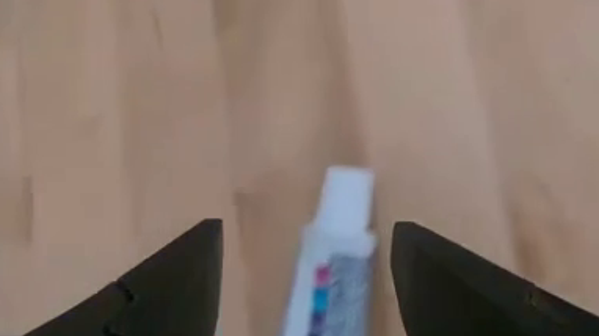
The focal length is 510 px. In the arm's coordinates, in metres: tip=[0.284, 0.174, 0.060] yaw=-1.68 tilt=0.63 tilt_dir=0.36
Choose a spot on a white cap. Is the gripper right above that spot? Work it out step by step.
White cap: pixel (347, 189)
Spot straight below the gripper: (356, 243)
Error right in the picture ≈ -0.002 m
Error up in the picture ≈ 0.018 m
Picture right, in the arm's axes = (cos(yaw), sin(yaw)) = (cos(-1.68), sin(-1.68)) = (-0.109, -0.994)
Picture up, in the arm's axes = (-sin(yaw), cos(yaw)) = (0.994, -0.109)
Move = error right × picture right + error up × picture up = -0.002 × (-0.109, -0.994) + 0.018 × (0.994, -0.109) = (0.018, 0.000) m
Goal = tip + move = (0.284, 0.174) + (0.018, 0.000) = (0.302, 0.174) m
Length of the move = √(0.018² + 0.000²) = 0.018 m
Lined up (within 0.02 m)? 0.018 < 0.02, so yes
